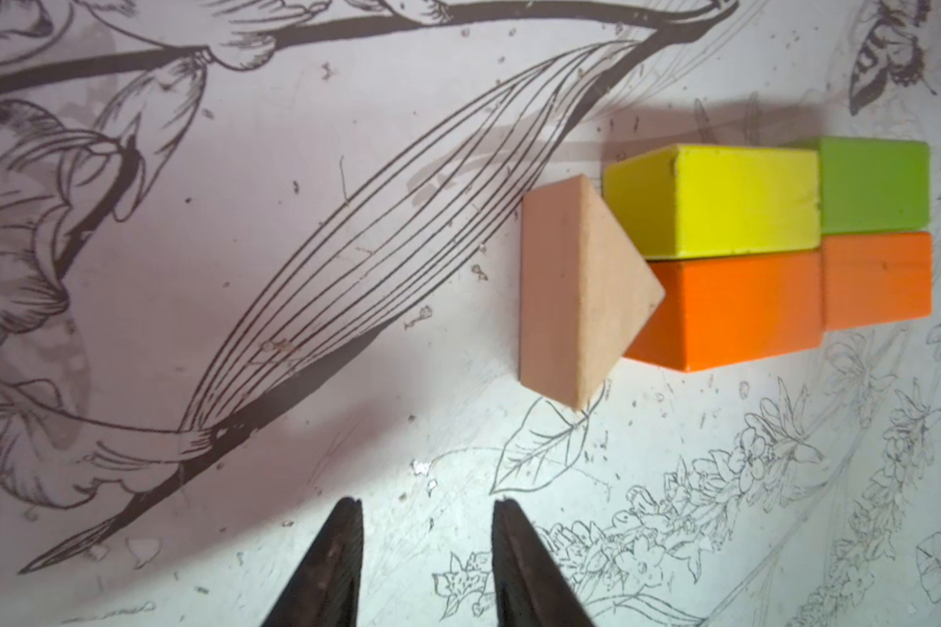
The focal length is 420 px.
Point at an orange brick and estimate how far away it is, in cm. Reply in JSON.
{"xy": [875, 266], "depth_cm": 14.3}
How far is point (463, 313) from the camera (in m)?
0.129
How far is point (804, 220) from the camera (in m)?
0.131
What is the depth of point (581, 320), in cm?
10.8
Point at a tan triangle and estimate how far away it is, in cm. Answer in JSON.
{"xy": [594, 294], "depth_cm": 10.8}
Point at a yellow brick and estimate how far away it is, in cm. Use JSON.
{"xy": [697, 201], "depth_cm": 11.8}
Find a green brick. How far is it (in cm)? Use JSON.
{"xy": [875, 175], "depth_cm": 14.2}
